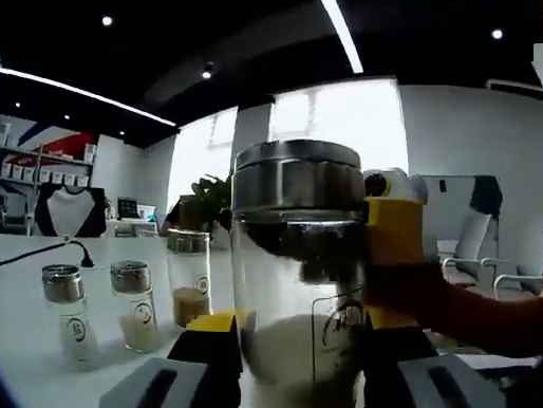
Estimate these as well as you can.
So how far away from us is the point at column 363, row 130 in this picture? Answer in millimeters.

It's about 2227 millimeters away.

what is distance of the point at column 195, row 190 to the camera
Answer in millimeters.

1009 millimeters.

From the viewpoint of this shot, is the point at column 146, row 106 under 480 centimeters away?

yes

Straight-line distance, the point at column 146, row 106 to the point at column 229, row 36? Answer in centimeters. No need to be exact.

I get 241 centimeters.

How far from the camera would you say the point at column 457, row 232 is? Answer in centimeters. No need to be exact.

Depth: 137 centimeters.

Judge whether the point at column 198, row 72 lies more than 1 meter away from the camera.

yes

